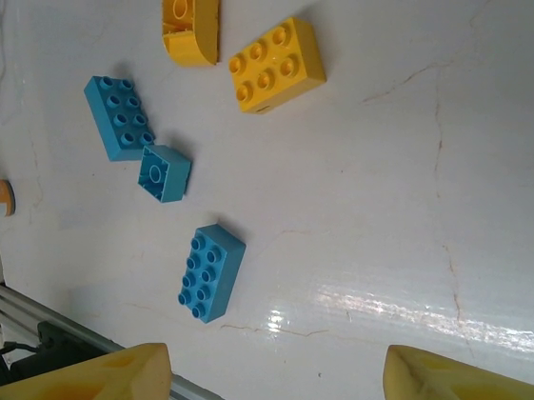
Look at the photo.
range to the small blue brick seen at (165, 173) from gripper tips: 20.4 centimeters
